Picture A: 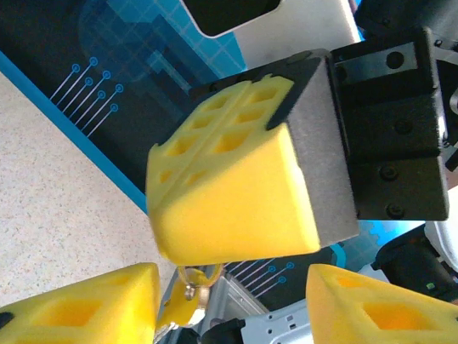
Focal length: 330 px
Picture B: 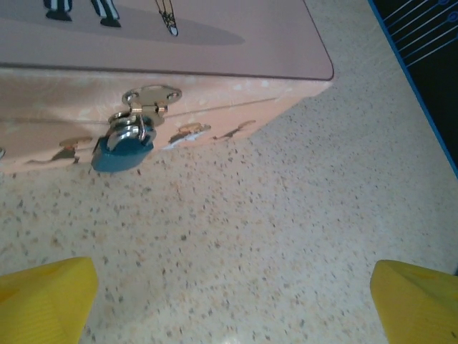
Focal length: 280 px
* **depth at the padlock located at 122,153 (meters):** 0.129
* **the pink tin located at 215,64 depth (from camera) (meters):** 0.111
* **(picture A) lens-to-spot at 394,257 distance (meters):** 0.408
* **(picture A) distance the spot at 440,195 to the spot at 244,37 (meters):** 0.099
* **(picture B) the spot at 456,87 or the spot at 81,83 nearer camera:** spot at 81,83
